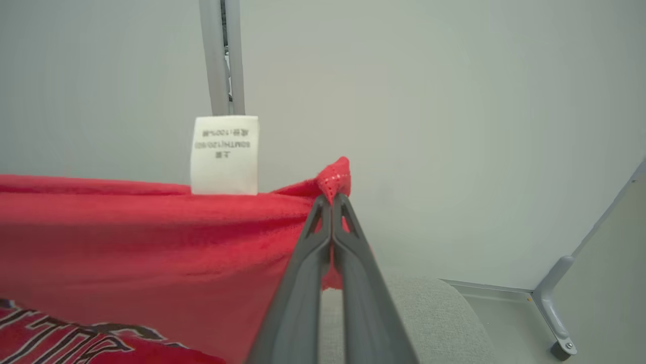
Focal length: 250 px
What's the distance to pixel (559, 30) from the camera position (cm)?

Maybe 49.0 centimetres.

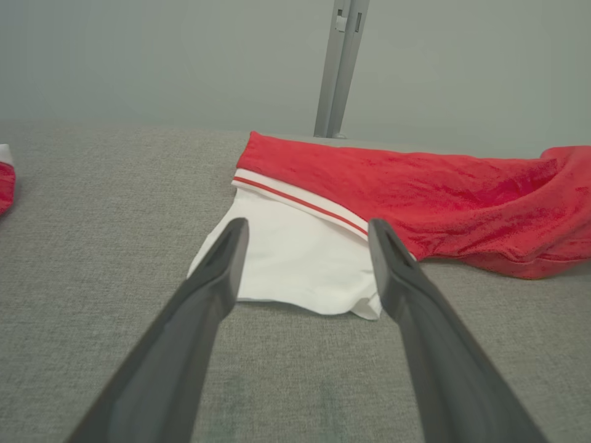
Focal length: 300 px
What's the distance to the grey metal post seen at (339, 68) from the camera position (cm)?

Maybe 64.8 centimetres.

